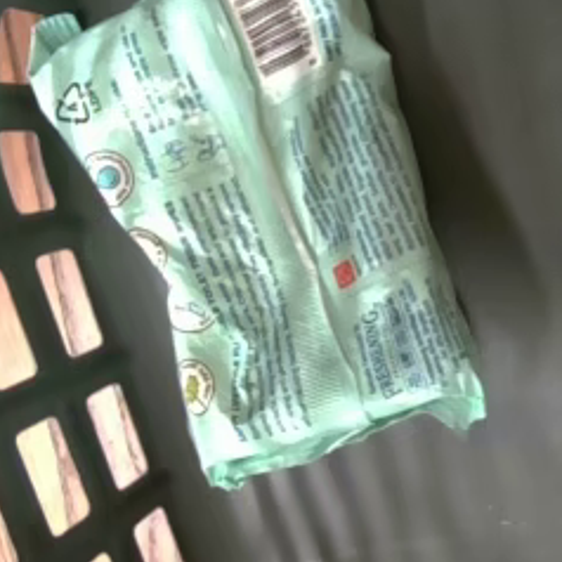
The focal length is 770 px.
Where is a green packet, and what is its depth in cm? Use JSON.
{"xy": [218, 105], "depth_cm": 16.7}
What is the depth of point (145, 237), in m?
0.169
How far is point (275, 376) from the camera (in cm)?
16.8
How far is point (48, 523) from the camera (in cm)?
16.8
